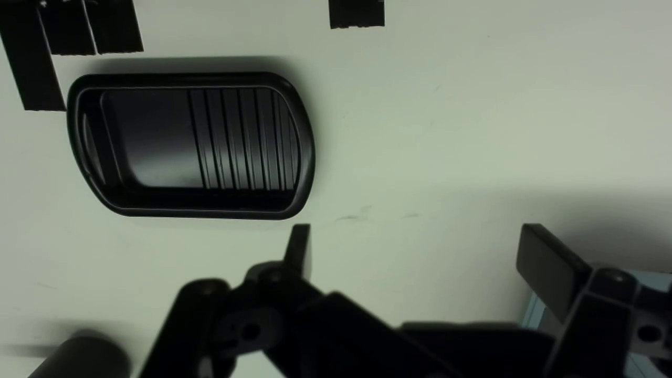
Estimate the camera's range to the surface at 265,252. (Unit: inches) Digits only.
18.3
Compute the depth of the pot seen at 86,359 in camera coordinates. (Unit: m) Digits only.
0.514
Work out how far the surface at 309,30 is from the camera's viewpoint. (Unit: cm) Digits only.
35.7
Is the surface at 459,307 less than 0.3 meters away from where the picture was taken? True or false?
False.
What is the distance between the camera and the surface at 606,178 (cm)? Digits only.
38.6
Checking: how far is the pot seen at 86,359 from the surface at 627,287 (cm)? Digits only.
61.3
